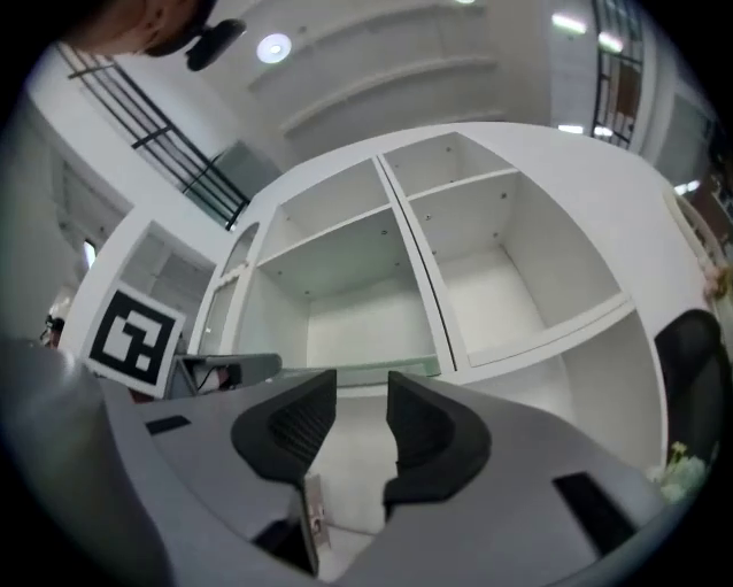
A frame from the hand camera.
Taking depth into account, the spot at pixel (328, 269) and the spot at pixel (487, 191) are 17.4 inches apart.
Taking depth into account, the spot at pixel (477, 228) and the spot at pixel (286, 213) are 26.7 inches apart.
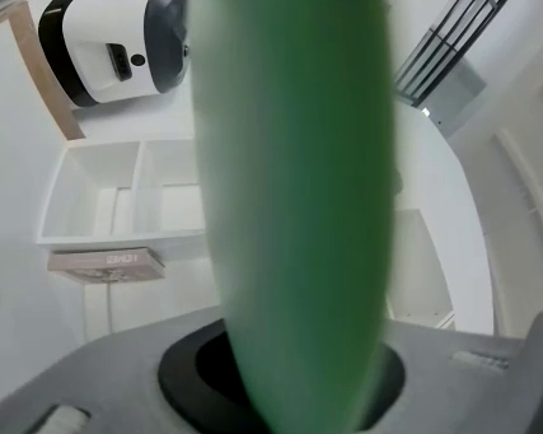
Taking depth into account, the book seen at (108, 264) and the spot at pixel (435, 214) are 61.7 inches apart.
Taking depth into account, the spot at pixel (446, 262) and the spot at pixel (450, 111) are 127.6 inches apart.
